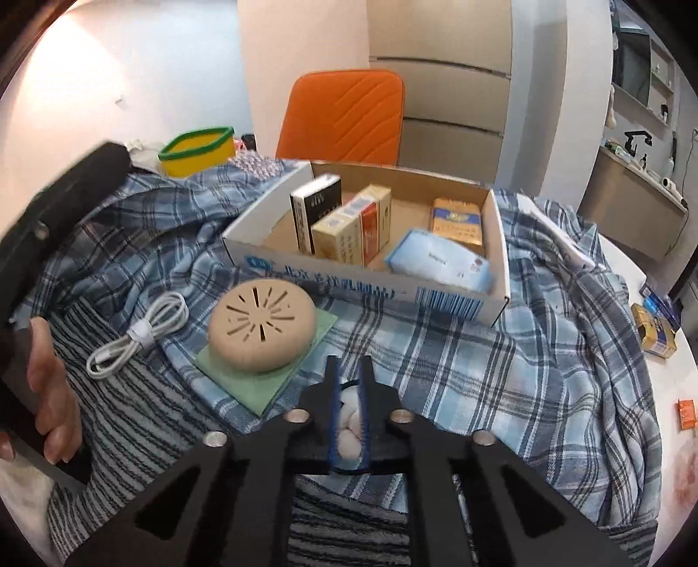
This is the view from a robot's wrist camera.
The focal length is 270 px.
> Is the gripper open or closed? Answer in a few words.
Slightly open
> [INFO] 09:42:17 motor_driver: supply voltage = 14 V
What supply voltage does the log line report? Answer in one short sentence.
The log line reports a supply voltage of 14 V.
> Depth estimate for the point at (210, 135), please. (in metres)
0.395
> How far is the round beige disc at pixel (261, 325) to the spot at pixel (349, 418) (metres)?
0.086
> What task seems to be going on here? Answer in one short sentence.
The gripper seems to be picking up a small white object from the cloth-covered table.
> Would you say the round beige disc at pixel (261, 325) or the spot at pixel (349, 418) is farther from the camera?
round beige disc
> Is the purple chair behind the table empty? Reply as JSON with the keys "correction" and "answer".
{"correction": "The chair is orange, not purple.", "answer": "Yes, nobody is sitting in it."}
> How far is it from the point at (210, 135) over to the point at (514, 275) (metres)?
0.539
